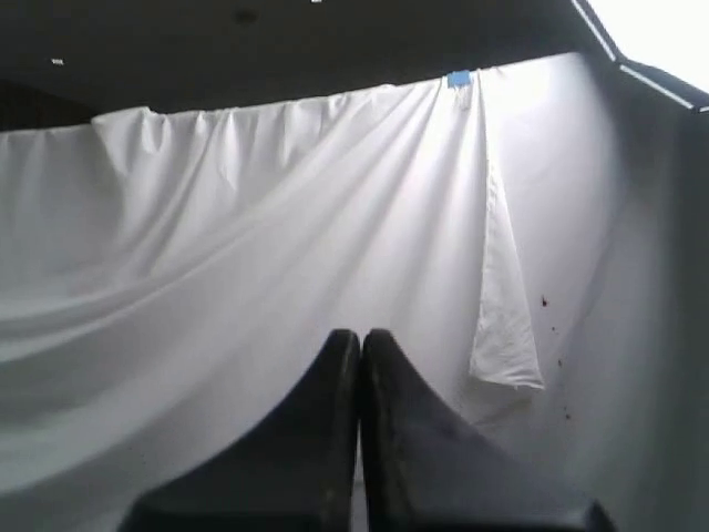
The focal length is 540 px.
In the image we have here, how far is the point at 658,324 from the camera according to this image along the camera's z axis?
1115 mm

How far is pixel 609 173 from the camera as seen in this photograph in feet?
3.75

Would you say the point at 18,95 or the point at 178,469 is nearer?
the point at 178,469

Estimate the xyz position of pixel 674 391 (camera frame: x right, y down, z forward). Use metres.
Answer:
(0.642, 0.297, 1.106)

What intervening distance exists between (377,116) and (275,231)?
1.155 ft

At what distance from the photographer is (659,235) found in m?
1.12

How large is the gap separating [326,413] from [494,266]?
3.700 feet

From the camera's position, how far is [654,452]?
3.651 feet

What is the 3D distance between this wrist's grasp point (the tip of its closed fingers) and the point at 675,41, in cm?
103.9

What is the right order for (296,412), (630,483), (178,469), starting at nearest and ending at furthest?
1. (296,412)
2. (630,483)
3. (178,469)

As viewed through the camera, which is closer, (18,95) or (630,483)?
(630,483)

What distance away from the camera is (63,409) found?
1.36 m

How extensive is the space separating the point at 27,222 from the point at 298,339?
30.21 inches

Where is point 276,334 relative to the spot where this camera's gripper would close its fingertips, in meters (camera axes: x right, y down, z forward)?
(-0.181, 0.177, 1.146)

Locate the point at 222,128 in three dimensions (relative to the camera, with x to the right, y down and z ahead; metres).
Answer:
(-0.316, -0.277, 1.315)

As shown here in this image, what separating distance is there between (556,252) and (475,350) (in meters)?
0.27

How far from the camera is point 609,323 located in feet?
3.73

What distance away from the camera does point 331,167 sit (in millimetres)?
1258

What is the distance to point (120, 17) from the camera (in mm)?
3228

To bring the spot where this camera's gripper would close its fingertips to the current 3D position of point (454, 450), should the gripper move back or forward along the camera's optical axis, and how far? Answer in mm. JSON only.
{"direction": "back", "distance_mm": 51}

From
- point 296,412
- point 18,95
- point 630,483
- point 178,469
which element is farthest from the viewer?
point 18,95

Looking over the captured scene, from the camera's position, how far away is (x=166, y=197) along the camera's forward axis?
135.3cm

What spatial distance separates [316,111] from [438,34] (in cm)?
35.6

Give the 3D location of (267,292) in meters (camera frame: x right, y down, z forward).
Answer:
(-0.202, 0.113, 1.274)

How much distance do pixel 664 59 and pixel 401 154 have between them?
523 mm

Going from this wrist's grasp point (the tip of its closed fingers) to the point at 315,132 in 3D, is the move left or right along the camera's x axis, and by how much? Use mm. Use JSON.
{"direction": "left", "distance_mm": 92}

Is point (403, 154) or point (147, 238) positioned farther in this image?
point (147, 238)
